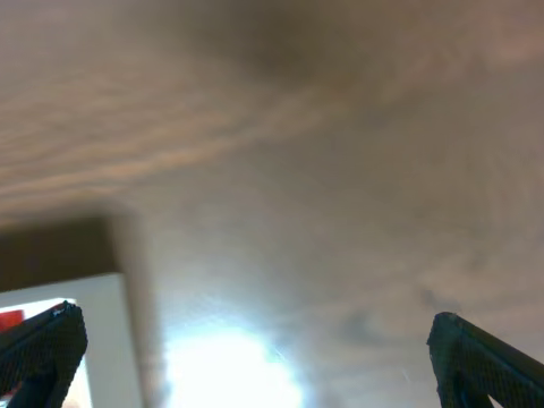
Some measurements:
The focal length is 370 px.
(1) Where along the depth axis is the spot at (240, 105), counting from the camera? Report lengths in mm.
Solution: 351 millimeters.
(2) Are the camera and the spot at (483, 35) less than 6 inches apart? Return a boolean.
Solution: False
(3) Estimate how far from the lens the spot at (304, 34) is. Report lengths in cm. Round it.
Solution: 35 centimeters.
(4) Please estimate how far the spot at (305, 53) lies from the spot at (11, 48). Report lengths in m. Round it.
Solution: 0.28 meters.
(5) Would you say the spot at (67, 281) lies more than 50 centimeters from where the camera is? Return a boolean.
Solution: False
